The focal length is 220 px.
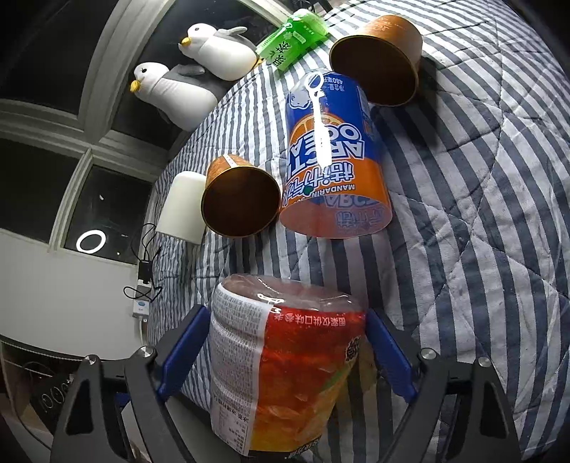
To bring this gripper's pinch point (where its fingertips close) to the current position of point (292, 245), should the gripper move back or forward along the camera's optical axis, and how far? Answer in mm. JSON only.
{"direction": "forward", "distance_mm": 58}

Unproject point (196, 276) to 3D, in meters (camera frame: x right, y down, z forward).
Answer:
(-0.134, 0.044, 0.308)

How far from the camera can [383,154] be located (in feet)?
0.466

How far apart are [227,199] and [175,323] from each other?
281mm

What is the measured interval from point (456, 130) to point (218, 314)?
0.612 feet

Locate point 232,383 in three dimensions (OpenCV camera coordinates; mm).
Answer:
(-25, 63, 86)

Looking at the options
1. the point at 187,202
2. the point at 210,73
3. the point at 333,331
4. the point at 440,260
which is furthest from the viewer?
the point at 210,73

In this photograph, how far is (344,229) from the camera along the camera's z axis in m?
0.137

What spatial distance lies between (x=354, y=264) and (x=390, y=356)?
7.6cm

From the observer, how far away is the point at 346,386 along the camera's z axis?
0.125m

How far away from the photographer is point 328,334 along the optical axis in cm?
8.3

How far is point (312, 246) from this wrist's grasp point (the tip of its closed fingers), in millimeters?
61

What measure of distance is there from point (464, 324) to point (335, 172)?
0.357 ft

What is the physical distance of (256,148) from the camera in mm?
268

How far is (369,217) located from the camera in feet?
0.383

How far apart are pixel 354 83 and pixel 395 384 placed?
18.3 centimetres

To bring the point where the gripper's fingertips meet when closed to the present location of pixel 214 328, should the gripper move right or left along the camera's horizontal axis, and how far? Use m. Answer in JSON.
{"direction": "left", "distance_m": 0.035}

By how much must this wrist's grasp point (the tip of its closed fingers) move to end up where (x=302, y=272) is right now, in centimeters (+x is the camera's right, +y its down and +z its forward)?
(1.2, -1.6, 4.4)

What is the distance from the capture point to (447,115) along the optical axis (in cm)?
10.7

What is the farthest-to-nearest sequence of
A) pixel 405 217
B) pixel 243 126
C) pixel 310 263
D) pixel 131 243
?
pixel 131 243 → pixel 243 126 → pixel 310 263 → pixel 405 217

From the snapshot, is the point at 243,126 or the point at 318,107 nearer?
the point at 318,107

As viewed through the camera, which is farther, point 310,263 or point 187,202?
point 187,202

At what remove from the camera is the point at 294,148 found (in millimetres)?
121

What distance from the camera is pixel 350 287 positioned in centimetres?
14.3

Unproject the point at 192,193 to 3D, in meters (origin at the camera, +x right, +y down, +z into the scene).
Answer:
(-0.130, -0.074, 0.279)

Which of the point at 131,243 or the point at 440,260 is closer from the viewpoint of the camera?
the point at 440,260

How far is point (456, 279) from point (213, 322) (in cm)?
13.1
